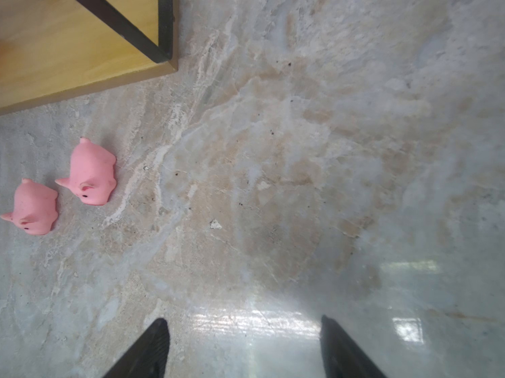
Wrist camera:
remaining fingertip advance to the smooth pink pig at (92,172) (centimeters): 10
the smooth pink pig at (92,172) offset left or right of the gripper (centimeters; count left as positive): 11
